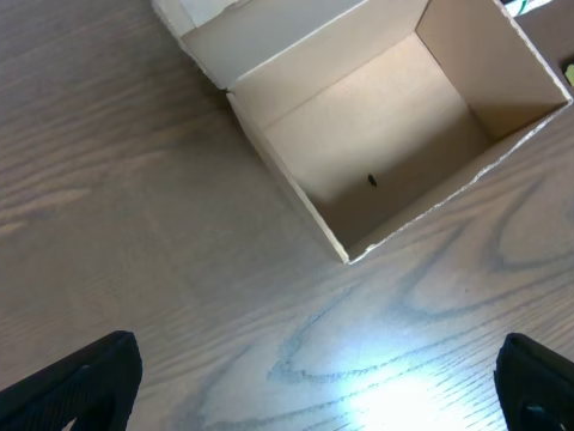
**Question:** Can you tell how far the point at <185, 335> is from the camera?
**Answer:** 338 mm or so.

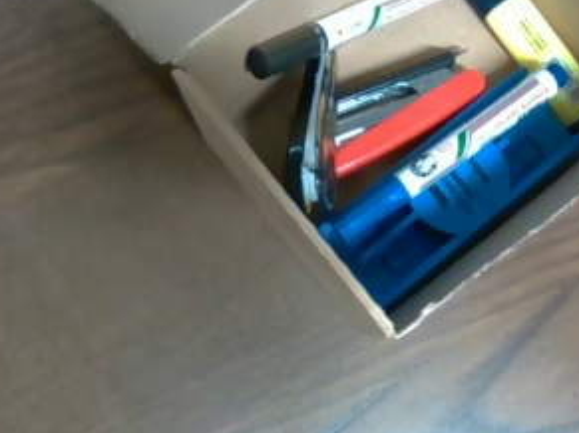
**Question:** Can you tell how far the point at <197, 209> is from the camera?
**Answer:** 350 mm or so.

